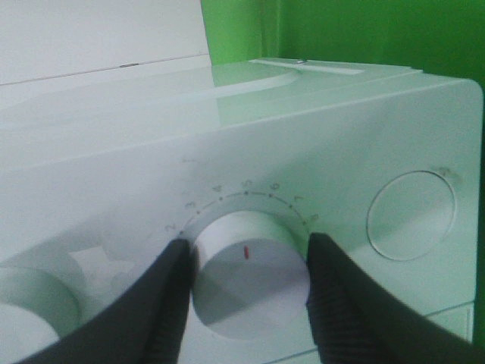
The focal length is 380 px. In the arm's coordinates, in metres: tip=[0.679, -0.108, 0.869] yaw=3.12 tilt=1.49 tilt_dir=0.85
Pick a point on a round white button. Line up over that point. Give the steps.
Round white button: at (411, 214)
Going straight down, the gripper lands at: (243, 266)
Error right in the image ≈ -0.011 m, ignoring height (the point only appears right of the landing spot because of the viewpoint)
Error up in the image ≈ -0.007 m, ignoring height (the point only appears above the landing spot because of the viewpoint)
Image right, in the arm's axes = (cos(yaw), sin(yaw)) = (cos(3.12), sin(3.12)) = (-1.000, 0.022)
Image up, in the arm's axes = (-sin(yaw), cos(yaw)) = (-0.022, -1.000)
Move = error right · image right + error up · image up = -0.011 · (-1.000, 0.022) + (-0.007) · (-0.022, -1.000) = (0.011, 0.007) m
Target = tip + move = (0.679, -0.108) + (0.011, 0.007) = (0.690, -0.101) m
Length of the move = √(0.011² + 0.007²) = 0.013 m
Lined up already (within 0.02 m)? 0.013 < 0.02, so yes
